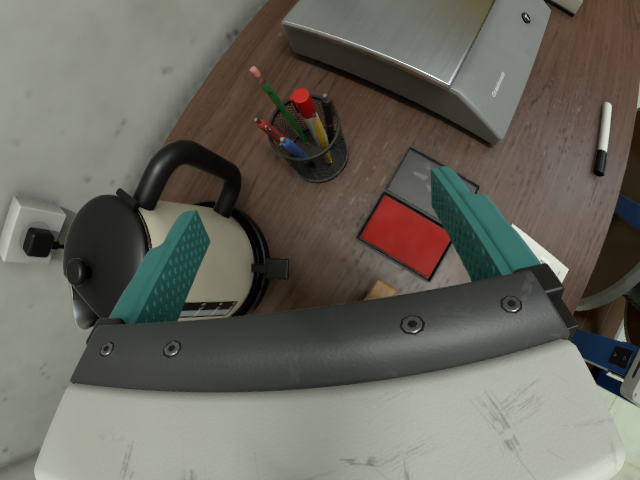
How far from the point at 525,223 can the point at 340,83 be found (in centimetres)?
32.7

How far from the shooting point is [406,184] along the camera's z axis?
0.413m

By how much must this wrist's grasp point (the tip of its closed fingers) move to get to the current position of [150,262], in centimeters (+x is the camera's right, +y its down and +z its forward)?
(-6.4, 2.5, -3.3)

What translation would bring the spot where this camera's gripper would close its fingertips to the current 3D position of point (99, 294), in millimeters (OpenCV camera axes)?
(-183, 62, 81)

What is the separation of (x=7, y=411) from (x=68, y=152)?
0.535 m

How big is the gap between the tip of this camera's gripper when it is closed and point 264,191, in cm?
31.2

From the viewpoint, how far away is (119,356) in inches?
2.52

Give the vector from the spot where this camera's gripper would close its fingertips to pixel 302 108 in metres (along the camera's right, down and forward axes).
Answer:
(-0.015, -0.119, 0.166)

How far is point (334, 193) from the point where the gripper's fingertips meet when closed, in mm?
285

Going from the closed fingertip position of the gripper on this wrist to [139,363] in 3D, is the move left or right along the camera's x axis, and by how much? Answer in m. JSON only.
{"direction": "left", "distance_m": 0.037}

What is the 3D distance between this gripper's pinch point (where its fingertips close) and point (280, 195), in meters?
0.302

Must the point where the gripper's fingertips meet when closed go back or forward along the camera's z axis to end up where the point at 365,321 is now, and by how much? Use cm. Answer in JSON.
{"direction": "back", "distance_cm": 9.0}

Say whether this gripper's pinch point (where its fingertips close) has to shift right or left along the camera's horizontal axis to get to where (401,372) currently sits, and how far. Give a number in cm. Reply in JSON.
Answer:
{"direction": "right", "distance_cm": 1.7}

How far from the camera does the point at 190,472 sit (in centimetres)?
4.0

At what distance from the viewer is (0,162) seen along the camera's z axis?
25.6cm

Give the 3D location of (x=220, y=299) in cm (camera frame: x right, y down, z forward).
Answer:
(-11.0, 6.6, 35.0)

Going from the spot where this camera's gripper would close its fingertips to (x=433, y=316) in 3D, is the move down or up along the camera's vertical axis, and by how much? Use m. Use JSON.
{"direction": "down", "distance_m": 0.030}

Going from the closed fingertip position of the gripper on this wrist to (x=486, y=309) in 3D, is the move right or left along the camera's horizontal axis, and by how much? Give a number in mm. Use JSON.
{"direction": "right", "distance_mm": 36}

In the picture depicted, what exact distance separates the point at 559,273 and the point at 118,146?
2.198 ft

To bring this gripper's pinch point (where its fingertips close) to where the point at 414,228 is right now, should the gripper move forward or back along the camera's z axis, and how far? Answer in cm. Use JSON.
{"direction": "forward", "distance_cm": 24.3}
